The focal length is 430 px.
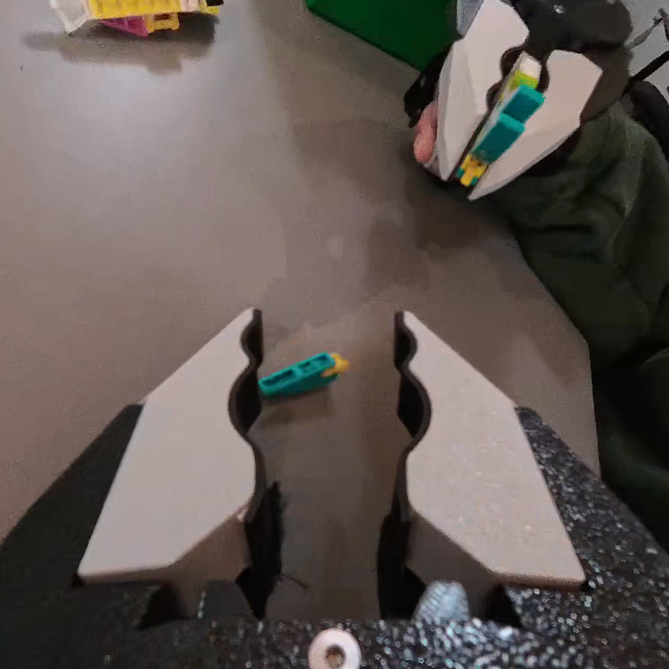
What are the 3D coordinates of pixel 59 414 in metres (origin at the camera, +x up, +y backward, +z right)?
(-0.024, -0.121, -0.078)

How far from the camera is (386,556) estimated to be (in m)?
0.163

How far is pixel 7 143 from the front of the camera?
0.145m

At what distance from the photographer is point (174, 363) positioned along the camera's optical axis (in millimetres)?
147

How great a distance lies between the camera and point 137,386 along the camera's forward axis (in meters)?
0.136

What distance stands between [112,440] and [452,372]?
0.076 metres

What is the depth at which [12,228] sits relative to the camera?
0.135m

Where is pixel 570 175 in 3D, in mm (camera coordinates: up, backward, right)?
(105, -301, 159)

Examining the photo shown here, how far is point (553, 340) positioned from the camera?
0.323 metres

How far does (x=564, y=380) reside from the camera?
1.010 ft

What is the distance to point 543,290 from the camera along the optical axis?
34.8cm

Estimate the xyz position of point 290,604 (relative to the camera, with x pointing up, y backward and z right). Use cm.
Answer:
(-8.9, -13.5, -1.5)

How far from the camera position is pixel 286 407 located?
6.52 inches
